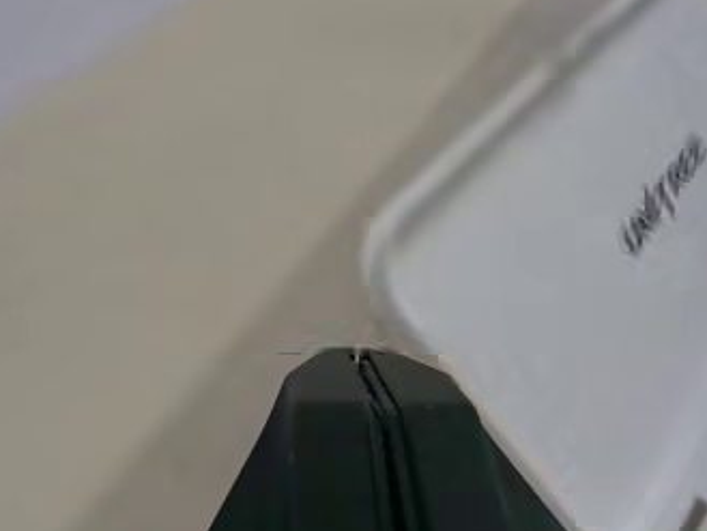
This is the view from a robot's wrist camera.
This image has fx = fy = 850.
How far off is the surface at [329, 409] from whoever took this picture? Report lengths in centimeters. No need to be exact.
7 cm
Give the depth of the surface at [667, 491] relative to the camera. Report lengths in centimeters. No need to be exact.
18 cm
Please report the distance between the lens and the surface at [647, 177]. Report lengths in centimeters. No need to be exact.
21 cm
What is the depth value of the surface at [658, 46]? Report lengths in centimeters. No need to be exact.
23 cm
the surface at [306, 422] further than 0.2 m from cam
no
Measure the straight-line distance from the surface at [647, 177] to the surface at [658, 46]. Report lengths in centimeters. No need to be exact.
4 cm
